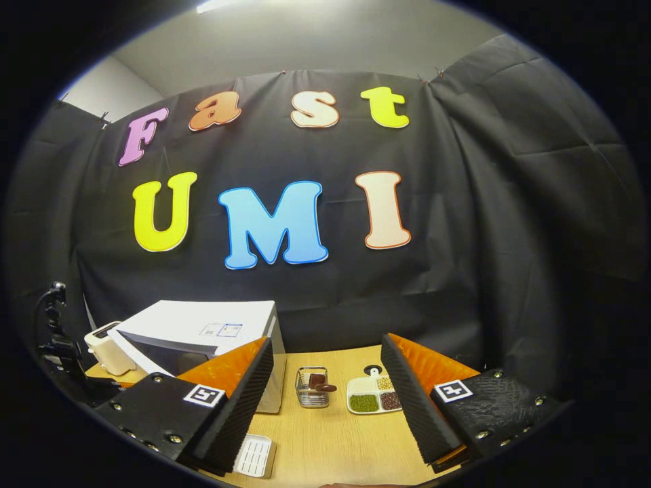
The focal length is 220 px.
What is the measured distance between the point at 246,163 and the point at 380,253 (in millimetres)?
590

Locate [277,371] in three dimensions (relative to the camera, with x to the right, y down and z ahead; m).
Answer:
(-0.122, 0.361, 0.447)

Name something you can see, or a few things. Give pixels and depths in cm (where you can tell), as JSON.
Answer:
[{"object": "microwave", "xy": [194, 321], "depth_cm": 43.9}, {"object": "white ridged tray", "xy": [254, 455]}]

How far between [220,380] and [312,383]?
42.9cm

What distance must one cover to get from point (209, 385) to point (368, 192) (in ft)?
2.443

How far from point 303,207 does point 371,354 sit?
23.44 inches

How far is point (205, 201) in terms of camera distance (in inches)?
26.17

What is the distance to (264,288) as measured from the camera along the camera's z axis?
0.689 m

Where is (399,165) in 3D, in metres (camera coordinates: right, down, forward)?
(0.279, -0.341, 0.740)

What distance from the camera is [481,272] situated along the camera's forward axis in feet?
2.134

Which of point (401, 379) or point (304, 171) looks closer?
point (401, 379)

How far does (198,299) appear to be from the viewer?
0.657m

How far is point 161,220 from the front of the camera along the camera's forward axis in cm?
62.9

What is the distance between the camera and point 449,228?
71.7 cm

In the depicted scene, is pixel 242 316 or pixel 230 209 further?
pixel 230 209

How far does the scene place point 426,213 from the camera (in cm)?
73.9

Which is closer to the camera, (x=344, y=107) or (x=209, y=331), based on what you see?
(x=209, y=331)

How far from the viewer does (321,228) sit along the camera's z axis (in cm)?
71.5
